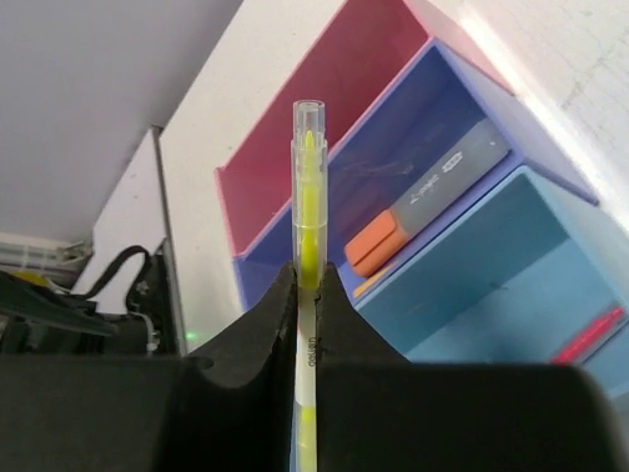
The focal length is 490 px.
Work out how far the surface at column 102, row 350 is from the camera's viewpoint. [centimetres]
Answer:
45.3
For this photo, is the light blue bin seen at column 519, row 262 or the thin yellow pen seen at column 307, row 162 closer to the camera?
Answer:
thin yellow pen
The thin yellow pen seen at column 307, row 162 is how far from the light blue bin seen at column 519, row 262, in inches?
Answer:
5.3
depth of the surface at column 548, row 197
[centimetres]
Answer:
15.3
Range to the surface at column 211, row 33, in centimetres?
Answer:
58.3
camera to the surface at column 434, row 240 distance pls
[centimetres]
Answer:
18.4
